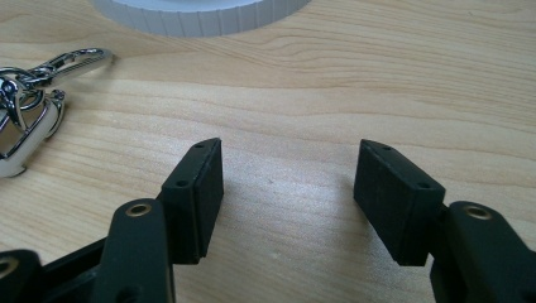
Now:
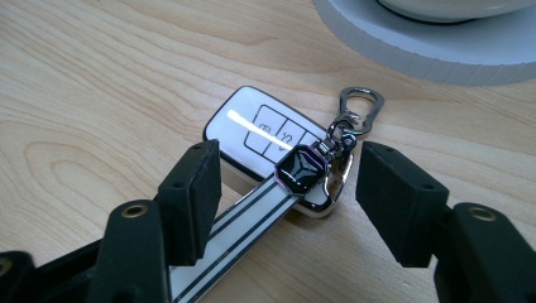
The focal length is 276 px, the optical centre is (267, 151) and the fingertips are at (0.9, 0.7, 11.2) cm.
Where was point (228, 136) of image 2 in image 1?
out of view
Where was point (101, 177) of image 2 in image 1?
out of view
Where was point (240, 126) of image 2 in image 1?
out of view
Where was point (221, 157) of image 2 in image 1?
out of view
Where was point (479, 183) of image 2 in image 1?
[192, 119]
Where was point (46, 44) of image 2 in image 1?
out of view
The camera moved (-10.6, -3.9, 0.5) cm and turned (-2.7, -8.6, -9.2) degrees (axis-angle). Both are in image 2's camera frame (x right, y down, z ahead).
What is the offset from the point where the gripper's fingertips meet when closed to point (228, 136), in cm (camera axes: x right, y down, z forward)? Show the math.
Same point in image 1: out of view, so can't triangulate
Estimated depth ≈ 12.1 cm
Right of the camera = (x − centre x) × depth ÷ focal length = (228 − 267) × 12.1 ÷ 276 = -1.7 cm
Down from the camera = (y − centre y) × depth ÷ focal length = (136 − 151) × 12.1 ÷ 276 = -0.7 cm
From the fingertips = (right, down, depth) − fingertips = (-1.7, -0.7, 12.1) − (0.9, 0.7, 11.2) = (-2.6, -1.4, 0.9) cm
Between the fingers? maybe
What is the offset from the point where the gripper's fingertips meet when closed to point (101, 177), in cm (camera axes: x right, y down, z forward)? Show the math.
Same point in image 1: out of view, so can't triangulate
Estimated depth ≈ 13.4 cm
Right of the camera = (x − centre x) × depth ÷ focal length = (101 − 267) × 13.4 ÷ 276 = -8.1 cm
Down from the camera = (y − centre y) × depth ÷ focal length = (177 − 151) × 13.4 ÷ 276 = 1.3 cm
From the fingertips = (right, down, depth) − fingertips = (-8.1, 1.3, 13.4) − (0.9, 0.7, 11.2) = (-9.0, 0.6, 2.2) cm
Between the fingers? no
